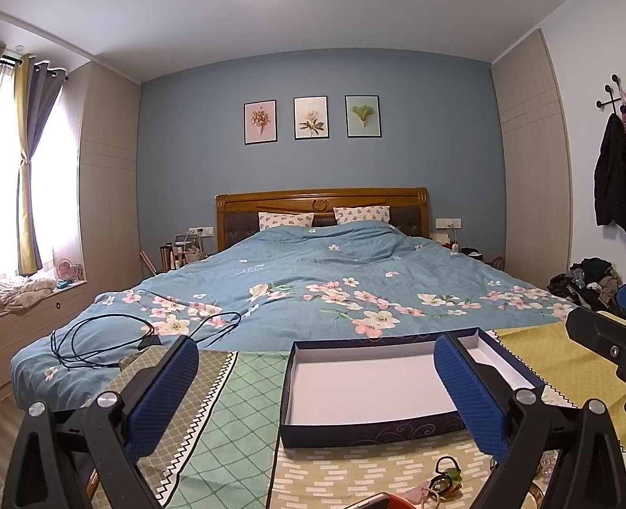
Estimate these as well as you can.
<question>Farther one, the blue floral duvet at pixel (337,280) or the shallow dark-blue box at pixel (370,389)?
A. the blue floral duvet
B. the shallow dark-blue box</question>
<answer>A</answer>
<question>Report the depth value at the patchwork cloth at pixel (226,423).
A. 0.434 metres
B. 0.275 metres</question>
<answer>B</answer>
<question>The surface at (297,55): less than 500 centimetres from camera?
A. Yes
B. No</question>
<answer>A</answer>
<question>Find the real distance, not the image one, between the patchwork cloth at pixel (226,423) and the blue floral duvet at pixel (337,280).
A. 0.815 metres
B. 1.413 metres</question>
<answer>A</answer>
